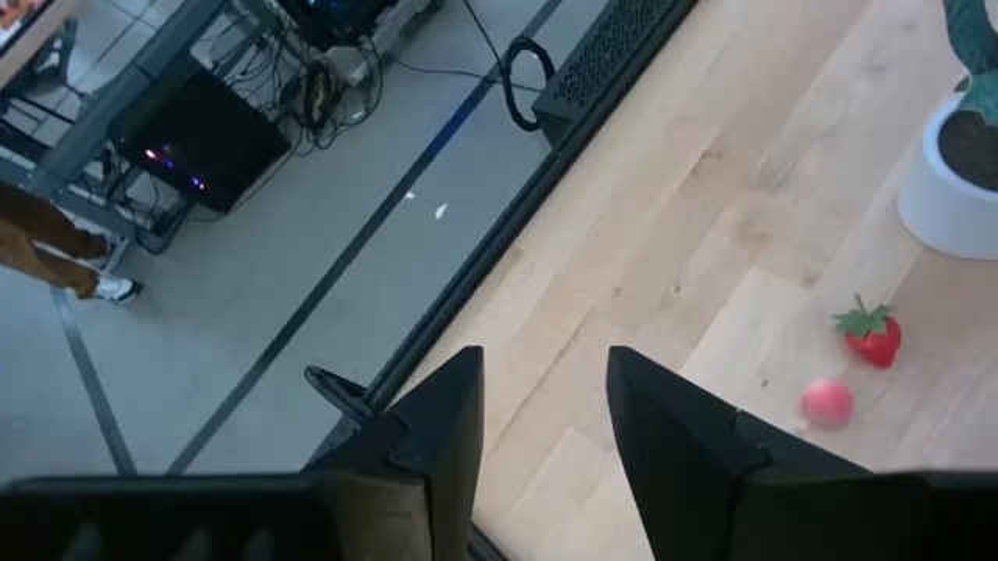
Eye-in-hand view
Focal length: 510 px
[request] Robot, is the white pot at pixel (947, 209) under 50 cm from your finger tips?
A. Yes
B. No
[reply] A
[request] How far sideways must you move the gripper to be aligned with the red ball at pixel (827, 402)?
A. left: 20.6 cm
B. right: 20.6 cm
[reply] B
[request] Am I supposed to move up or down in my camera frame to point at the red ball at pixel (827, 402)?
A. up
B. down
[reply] B
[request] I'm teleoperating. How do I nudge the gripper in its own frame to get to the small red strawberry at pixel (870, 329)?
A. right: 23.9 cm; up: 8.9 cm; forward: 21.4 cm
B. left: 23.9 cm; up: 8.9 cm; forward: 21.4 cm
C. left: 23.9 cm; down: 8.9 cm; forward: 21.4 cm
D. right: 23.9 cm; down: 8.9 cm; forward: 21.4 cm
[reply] D
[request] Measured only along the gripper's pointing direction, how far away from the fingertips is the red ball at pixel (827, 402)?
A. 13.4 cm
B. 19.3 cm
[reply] B
